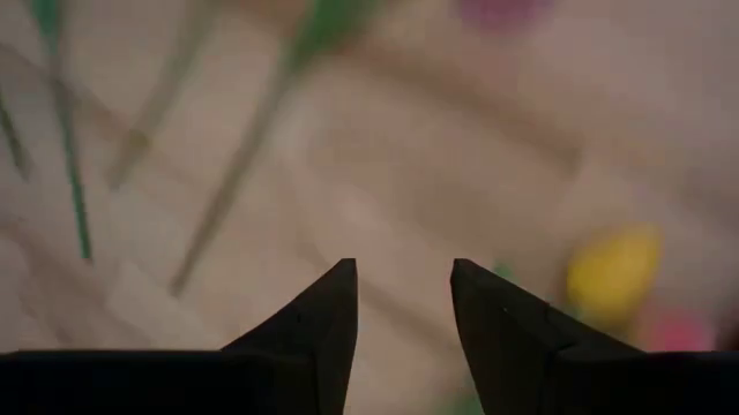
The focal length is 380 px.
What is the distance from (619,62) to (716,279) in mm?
127

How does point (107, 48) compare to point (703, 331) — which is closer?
point (703, 331)

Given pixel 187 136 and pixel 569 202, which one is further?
pixel 187 136

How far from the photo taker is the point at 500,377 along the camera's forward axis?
7.5 centimetres

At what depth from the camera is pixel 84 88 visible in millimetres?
283

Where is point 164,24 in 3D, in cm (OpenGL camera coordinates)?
(-14.8, 13.1, -26.5)

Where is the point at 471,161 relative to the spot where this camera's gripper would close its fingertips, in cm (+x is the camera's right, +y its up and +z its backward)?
(4.8, 4.7, -11.4)

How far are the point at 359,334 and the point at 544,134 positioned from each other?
166 millimetres

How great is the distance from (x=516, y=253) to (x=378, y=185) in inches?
3.62

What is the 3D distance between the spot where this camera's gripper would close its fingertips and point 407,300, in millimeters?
133

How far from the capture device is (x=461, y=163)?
0.736 ft

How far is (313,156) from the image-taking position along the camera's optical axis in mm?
245

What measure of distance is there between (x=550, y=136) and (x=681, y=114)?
0.07 m

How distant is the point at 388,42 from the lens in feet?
0.76

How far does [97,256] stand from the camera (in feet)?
0.95

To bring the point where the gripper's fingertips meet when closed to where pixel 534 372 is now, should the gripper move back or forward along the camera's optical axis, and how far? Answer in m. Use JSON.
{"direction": "back", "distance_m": 0.046}

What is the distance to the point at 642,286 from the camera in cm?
18.7

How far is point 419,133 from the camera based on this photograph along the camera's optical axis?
0.23 m

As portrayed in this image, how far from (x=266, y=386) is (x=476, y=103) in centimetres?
21.3

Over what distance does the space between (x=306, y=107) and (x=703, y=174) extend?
0.23 m

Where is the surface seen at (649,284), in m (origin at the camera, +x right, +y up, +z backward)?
(0.152, -0.041, -0.205)

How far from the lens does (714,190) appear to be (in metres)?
0.20

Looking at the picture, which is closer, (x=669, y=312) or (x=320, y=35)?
(x=669, y=312)

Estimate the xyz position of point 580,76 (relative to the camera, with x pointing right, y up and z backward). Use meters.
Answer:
(0.115, 0.074, -0.207)

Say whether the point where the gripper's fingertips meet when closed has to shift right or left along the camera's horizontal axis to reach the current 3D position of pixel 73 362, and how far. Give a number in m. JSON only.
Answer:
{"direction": "left", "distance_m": 0.038}
